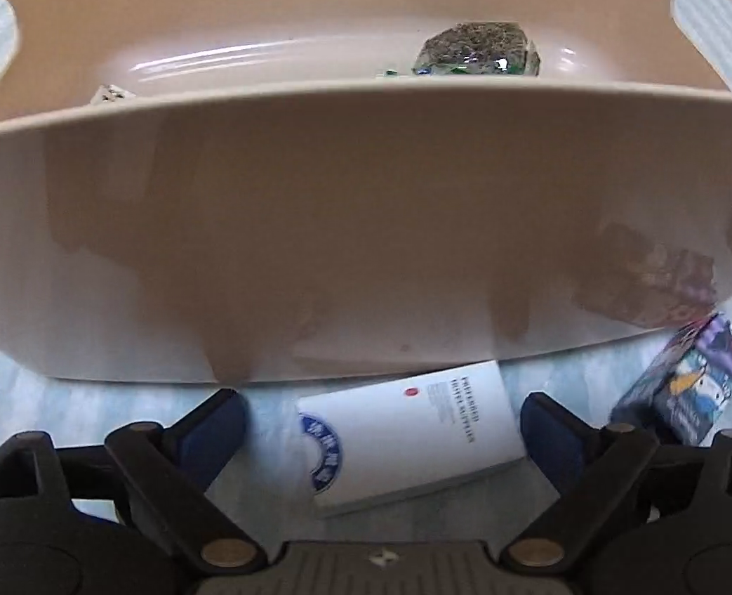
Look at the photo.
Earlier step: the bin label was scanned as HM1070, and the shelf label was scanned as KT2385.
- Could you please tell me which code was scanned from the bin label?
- HM1070
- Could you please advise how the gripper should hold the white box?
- Gently, by its opposite ends, without crushing it.
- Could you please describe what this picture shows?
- A gripper's two dark jaws are open on either side of a white printed box on a pale blue patterned surface, in front of a large glossy beige container with a few items inside, and a colourful dark packet-like item lies to the right.
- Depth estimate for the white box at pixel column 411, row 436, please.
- approximately 0.137 m
